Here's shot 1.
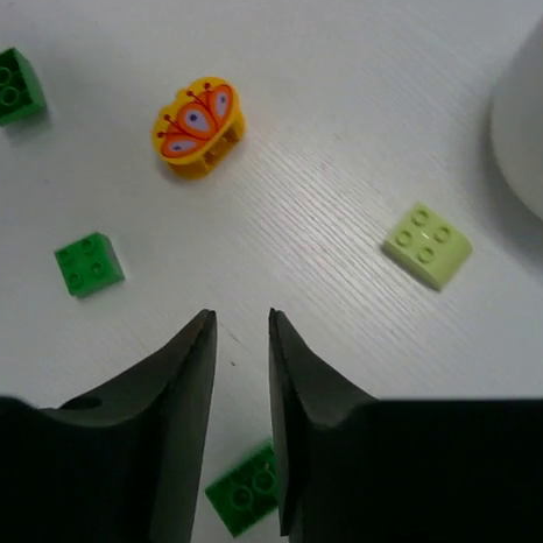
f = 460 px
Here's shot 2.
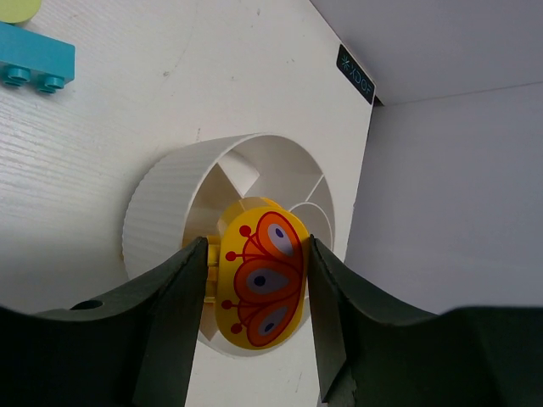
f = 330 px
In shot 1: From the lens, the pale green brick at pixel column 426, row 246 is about 0.27m away.
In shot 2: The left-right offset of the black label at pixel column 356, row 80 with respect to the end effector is 0.13m right.
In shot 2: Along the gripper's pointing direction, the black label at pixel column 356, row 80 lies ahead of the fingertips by 0.36m.
